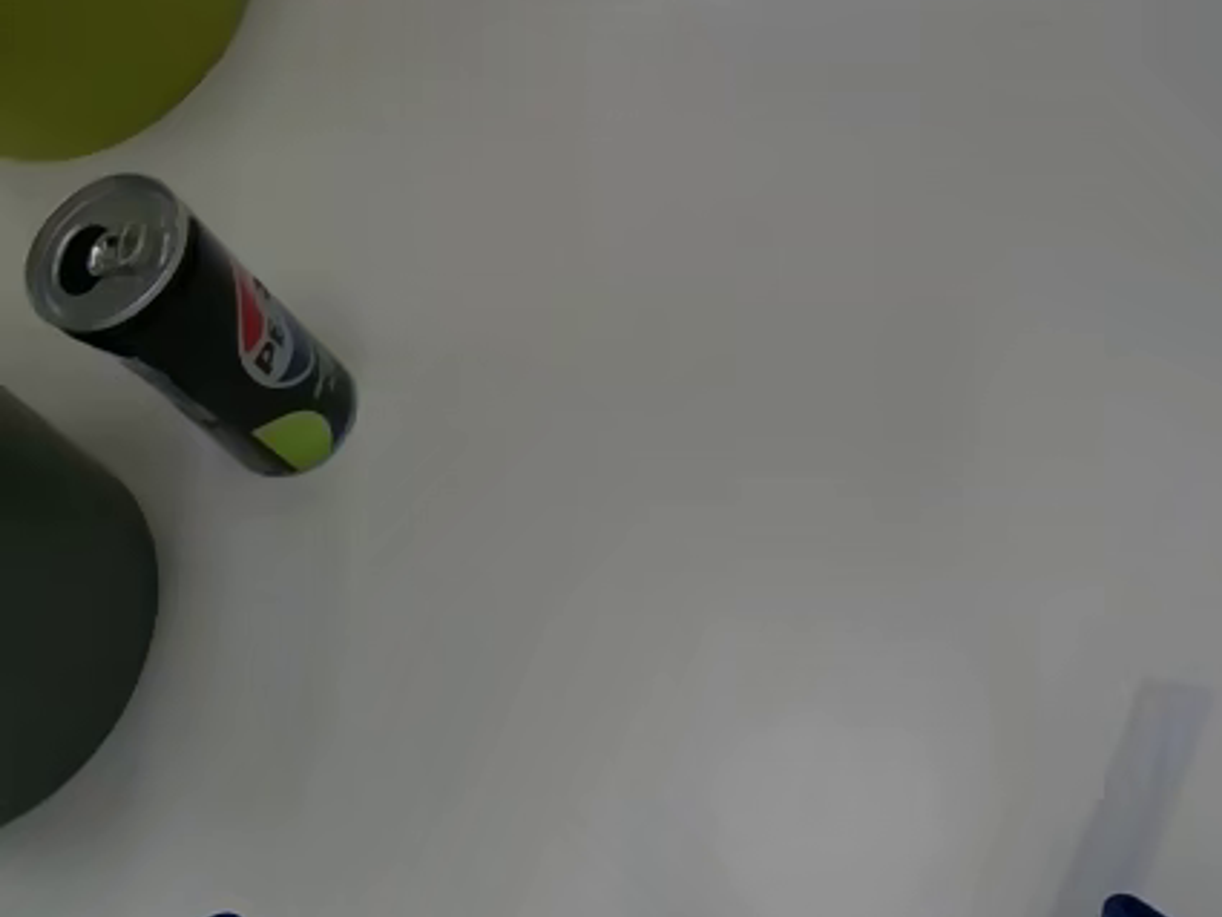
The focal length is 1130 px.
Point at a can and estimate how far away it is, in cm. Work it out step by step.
Location: (142, 274)
Opposite edges: (156, 383), (242, 264)
Apparent size = sqrt((242 - 156)^2 + (383 - 264)^2) = 147 px
Actual size: about 4.5 cm
Distance = focal length * actual size / apparent size = 1130 * 4.5 / 147 = 34.6 cm
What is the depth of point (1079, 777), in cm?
32.3
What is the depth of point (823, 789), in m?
0.338
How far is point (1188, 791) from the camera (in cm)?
31.6
